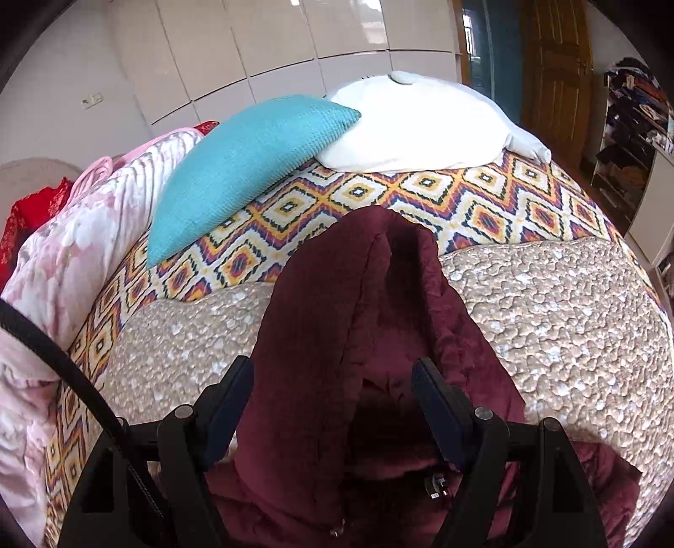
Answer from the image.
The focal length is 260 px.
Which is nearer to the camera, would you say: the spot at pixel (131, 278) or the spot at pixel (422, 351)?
spot at pixel (422, 351)
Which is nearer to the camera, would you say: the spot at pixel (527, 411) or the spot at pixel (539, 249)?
spot at pixel (527, 411)
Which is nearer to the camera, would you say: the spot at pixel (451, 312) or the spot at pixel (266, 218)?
spot at pixel (451, 312)
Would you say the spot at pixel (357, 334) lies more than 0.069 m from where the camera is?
yes
